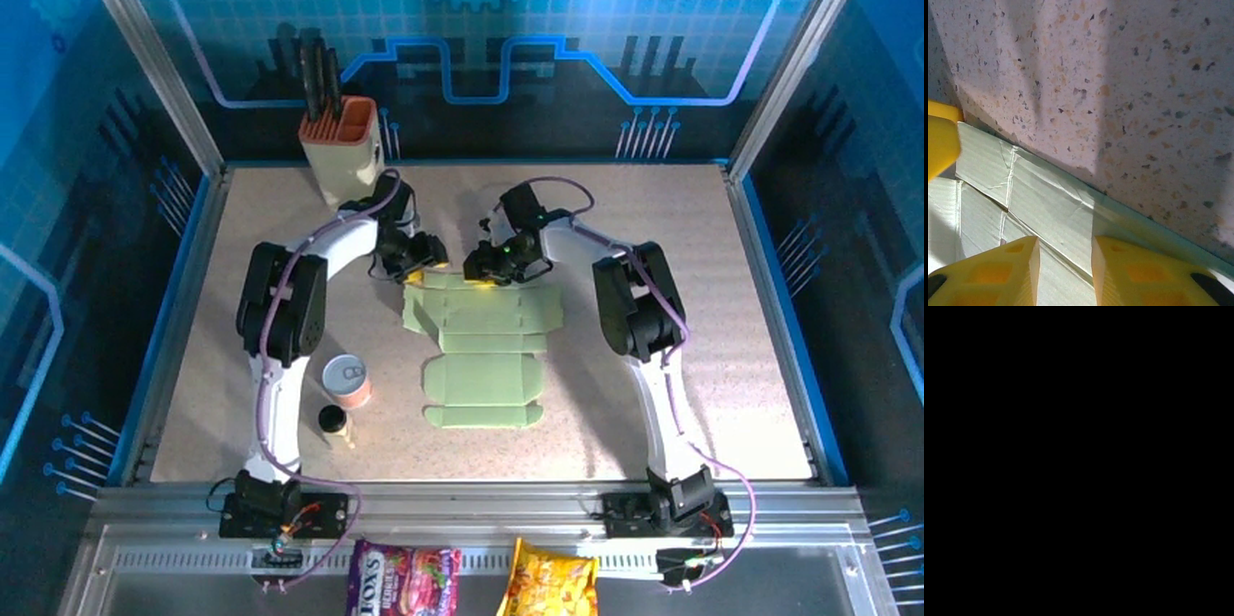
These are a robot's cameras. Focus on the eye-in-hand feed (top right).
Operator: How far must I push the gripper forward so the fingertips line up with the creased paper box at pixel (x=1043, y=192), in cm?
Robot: 2.3cm
